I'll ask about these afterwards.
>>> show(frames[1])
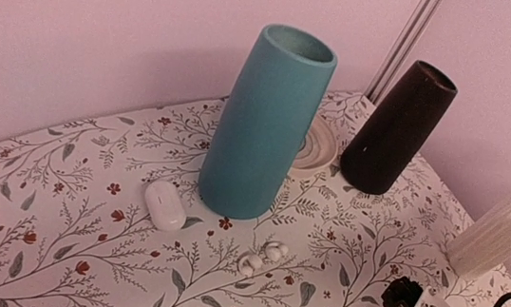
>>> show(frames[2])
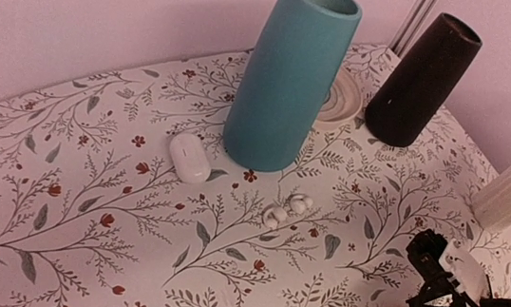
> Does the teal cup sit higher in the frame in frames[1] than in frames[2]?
no
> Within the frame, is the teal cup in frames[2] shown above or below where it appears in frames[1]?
above
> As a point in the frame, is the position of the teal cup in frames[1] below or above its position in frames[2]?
below
